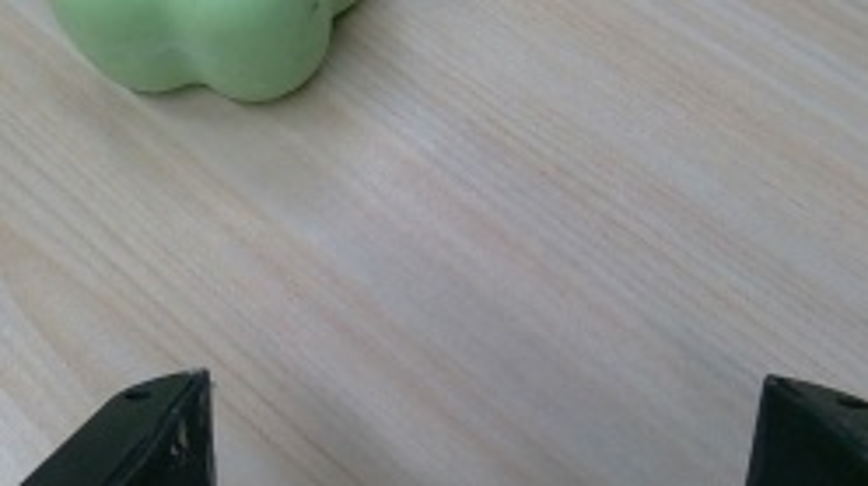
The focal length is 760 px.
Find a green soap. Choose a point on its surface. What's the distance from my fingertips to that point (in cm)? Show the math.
Where the fingertips would meet: pixel (464, 404), depth ≈ 11.2 cm
Green soap: pixel (180, 12), depth ≈ 13.0 cm
Ahead = object depth - fingertip depth = 13.0 - 11.2 = 1.8 cm
Right of the fingertips ≈ -4.7 cm
Down from the fingertips ≈ -6.6 cm
Total distance = √(ahead² + right² + down²) = √(1.8² + (-4.7)² + (-6.6)²) = 8.3 cm
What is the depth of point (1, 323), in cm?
14.5
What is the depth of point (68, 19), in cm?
13.6
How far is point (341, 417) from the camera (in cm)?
13.8
